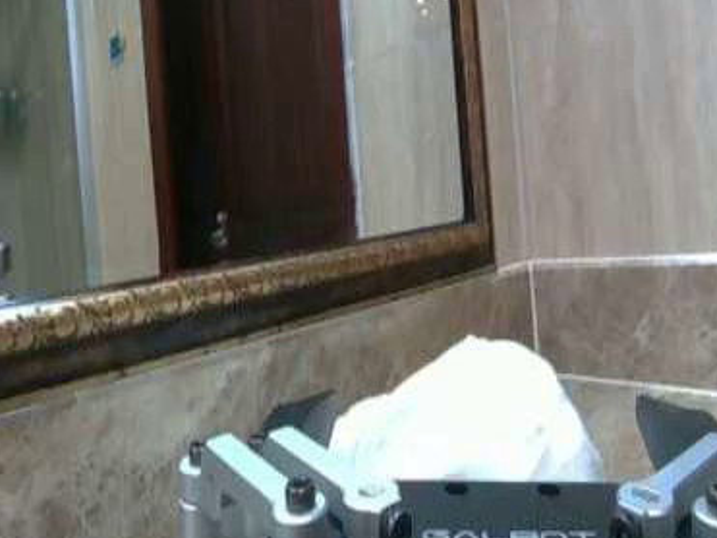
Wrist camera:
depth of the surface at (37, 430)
18.8 inches
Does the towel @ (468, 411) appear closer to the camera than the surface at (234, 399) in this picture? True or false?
True
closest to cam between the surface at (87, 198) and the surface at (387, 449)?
The surface at (387, 449)
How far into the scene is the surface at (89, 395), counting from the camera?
19.6 inches
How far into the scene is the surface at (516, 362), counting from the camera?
19.1 inches
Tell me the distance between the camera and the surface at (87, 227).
77.0 inches
